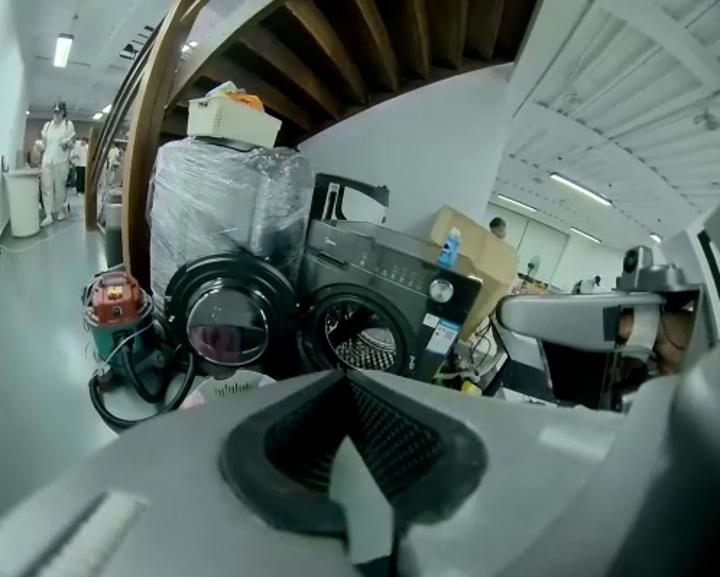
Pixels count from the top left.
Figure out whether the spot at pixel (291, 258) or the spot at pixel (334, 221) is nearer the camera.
the spot at pixel (334, 221)
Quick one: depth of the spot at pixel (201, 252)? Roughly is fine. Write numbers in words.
sixty-seven centimetres
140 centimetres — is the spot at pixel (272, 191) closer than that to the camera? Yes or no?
yes
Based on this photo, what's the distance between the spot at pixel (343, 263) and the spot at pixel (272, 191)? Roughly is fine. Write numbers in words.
thirty-six centimetres
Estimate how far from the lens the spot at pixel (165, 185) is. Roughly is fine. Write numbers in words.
sixty-one centimetres
